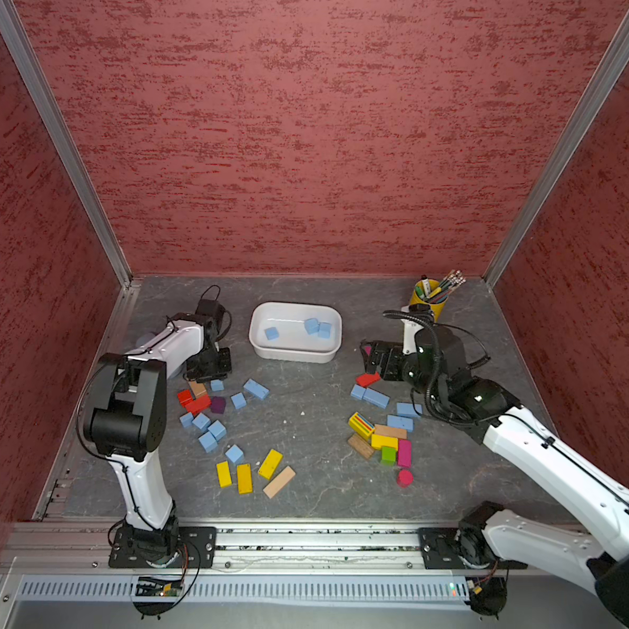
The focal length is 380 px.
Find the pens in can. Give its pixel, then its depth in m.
(438, 293), 1.017 m
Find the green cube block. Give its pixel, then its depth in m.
(388, 457), 0.846 m
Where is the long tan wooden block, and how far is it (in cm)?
(273, 487), 82.1 cm
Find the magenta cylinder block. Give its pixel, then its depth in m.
(404, 478), 0.828 m
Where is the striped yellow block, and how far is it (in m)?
(359, 423), 0.899 m
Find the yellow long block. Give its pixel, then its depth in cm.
(269, 465), 85.0 cm
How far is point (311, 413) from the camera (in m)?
0.943
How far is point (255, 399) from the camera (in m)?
0.961
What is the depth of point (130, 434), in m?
0.509
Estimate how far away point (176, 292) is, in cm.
119.9
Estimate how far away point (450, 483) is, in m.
0.841
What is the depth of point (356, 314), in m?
1.146
